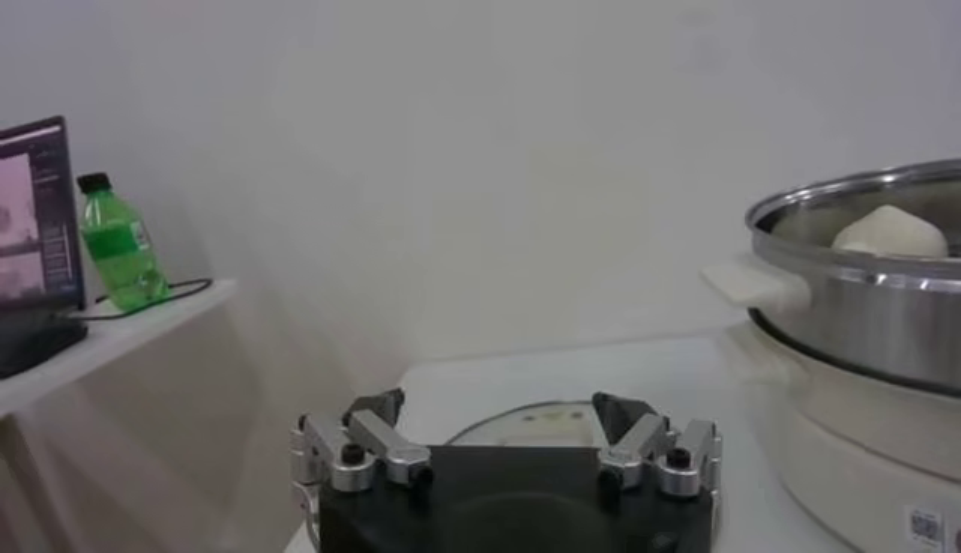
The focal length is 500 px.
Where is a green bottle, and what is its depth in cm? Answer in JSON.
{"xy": [122, 241], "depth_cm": 58.1}
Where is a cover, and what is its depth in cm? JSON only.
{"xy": [518, 426], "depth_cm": 54.3}
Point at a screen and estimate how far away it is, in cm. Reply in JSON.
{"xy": [30, 196], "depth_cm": 65.7}
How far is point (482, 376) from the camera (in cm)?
70.3
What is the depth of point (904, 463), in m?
0.29
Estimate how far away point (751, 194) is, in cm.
62.0
